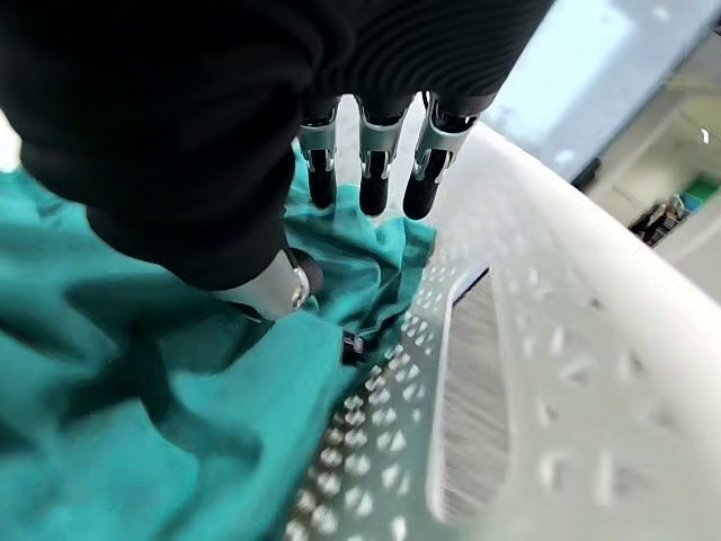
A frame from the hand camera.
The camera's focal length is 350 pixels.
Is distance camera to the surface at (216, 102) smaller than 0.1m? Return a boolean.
True
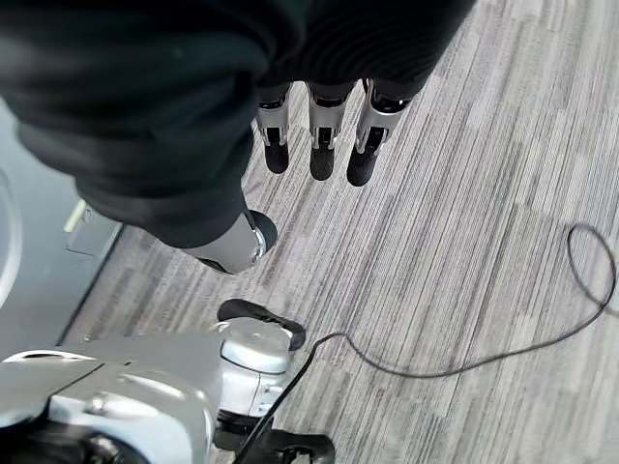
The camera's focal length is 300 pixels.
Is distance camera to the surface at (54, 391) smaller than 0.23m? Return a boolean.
True
